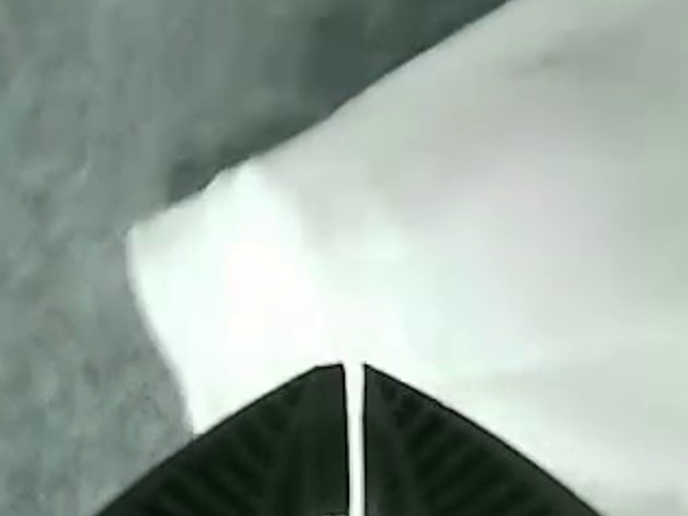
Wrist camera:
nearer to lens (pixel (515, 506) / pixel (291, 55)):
Pixel (515, 506)
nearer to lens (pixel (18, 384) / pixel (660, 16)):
Pixel (660, 16)
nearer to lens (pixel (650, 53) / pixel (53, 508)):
Pixel (650, 53)
